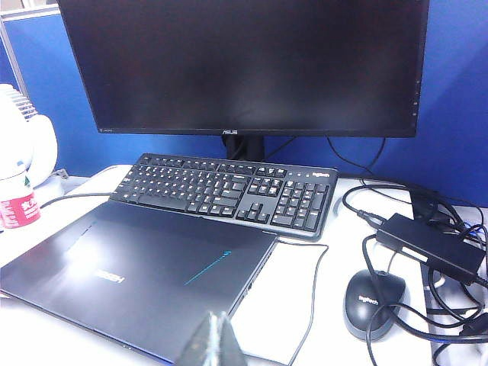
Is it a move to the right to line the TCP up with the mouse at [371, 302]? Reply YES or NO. YES
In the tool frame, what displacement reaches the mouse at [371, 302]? right by 13.8 centimetres, down by 22.6 centimetres and forward by 19.3 centimetres
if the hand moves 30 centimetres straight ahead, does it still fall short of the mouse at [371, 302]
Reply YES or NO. NO
